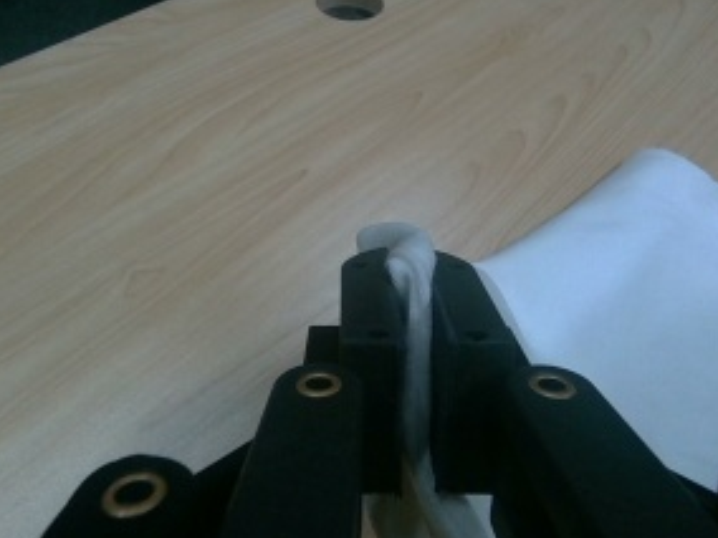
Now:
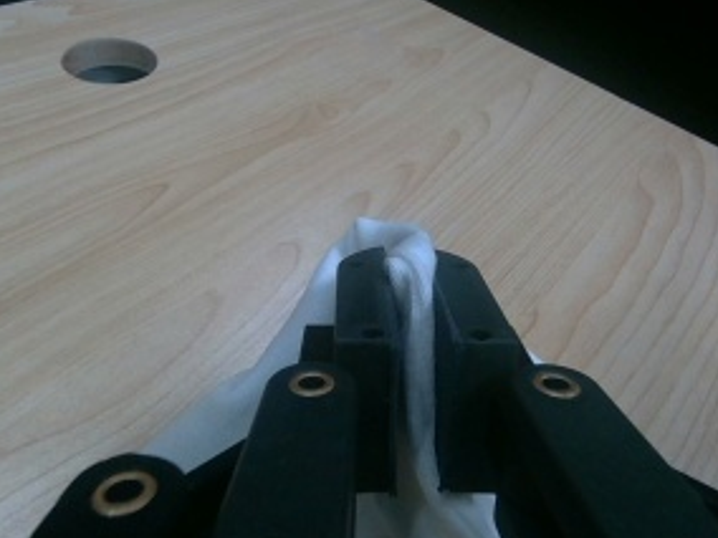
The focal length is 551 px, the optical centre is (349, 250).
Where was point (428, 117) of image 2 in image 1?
[599, 36]
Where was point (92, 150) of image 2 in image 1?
[363, 70]
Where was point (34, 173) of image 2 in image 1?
[332, 87]
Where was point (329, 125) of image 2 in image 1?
[524, 45]
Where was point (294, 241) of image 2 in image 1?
[518, 130]
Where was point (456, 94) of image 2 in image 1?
[620, 15]
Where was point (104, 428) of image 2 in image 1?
[432, 237]
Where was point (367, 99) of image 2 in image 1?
[549, 23]
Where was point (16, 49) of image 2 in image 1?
out of view
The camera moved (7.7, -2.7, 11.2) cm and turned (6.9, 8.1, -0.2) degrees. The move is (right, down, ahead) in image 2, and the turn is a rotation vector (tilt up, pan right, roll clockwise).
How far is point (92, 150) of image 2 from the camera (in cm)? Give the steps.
Match in image 1: (363, 70)
Lens distortion: small
Without the rotation = (363, 70) rotated by (-6.9, -8.1, 0.2) degrees = (286, 140)
Shift in x = 286 - 92 = 194 px
Pixels from centre = 286 - 349 = -63 px
Depth = (focal length * move right - pixels from centre * move ahead) / shift = (551 * 7.7 - (-63) * 11.2) / 194 = (4242.7 - (-705.6)) / 194 = 4948.3 / 194 = 25.5 cm
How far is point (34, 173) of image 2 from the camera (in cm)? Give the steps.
Match in image 1: (332, 87)
Lens distortion: small
Without the rotation = (332, 87) rotated by (-6.9, -8.1, 0.2) degrees = (255, 155)
Shift in x = 255 - 34 = 221 px
Pixels from centre = 255 - 349 = -94 px
Depth = (focal length * move right - pixels from centre * move ahead) / shift = (551 * 7.7 - (-94) * 11.2) / 221 = (4242.7 - (-1052.8)) / 221 = 5295.5 / 221 = 24.0 cm
